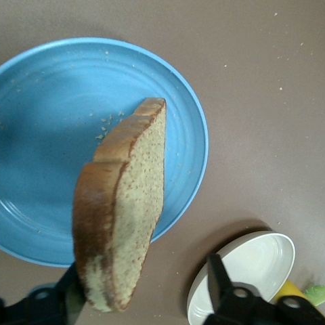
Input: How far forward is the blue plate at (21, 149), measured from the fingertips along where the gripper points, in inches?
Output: 1.4 inches
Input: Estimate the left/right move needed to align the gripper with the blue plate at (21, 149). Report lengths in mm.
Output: Left 98 millimeters
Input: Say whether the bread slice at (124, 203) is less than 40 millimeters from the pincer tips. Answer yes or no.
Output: No
